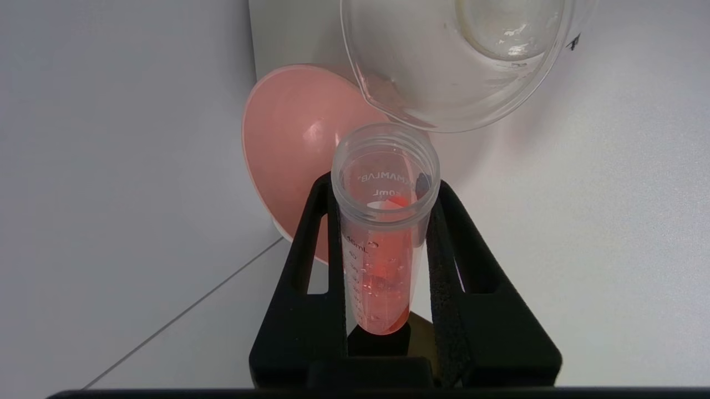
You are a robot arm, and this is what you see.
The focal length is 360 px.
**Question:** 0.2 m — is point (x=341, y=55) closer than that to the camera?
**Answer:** no

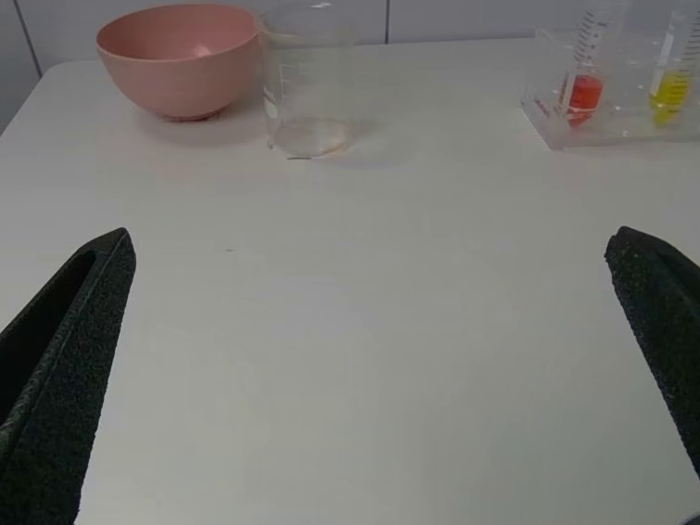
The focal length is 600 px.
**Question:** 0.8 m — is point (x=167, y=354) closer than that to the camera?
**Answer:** yes

